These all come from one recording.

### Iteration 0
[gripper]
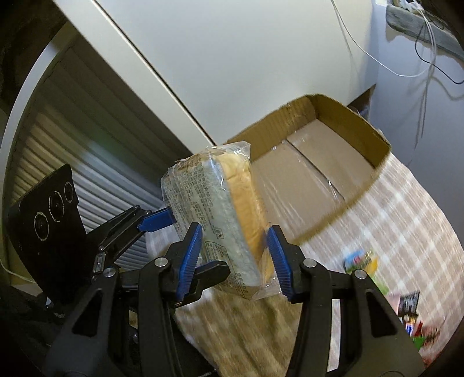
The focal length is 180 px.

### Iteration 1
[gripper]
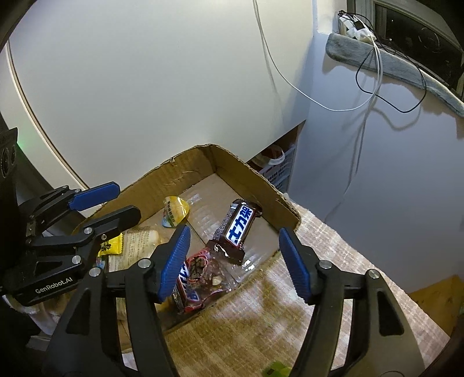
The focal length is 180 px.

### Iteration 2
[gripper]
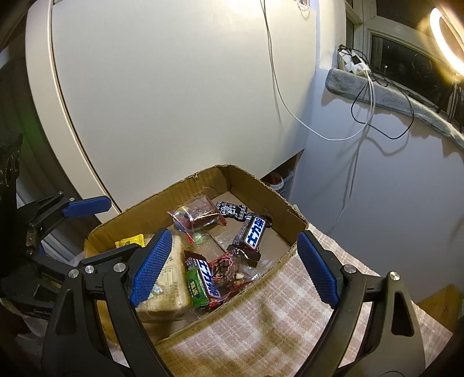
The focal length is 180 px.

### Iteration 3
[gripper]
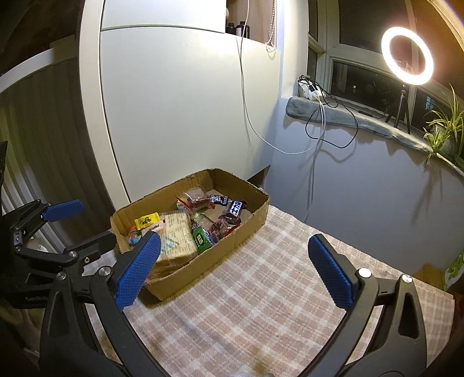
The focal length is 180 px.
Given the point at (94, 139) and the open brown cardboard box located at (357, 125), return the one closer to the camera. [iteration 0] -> open brown cardboard box located at (357, 125)
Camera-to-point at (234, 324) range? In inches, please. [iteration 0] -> 7.4
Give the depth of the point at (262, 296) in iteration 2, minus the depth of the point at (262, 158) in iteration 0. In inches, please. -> -4.5
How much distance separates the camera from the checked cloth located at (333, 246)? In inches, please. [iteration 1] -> 7.1
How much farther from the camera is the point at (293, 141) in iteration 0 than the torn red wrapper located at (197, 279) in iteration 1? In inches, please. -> 5.4
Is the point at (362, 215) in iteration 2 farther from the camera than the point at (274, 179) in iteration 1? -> No
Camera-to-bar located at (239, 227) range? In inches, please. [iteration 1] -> 7.1
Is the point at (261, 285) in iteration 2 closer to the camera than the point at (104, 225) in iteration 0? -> No
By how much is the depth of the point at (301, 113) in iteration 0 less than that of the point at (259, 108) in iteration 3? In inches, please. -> 11.8
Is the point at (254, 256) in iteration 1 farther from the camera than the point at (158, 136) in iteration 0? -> No
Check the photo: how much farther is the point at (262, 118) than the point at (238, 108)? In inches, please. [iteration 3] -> 4.4
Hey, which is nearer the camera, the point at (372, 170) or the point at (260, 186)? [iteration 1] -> point at (260, 186)
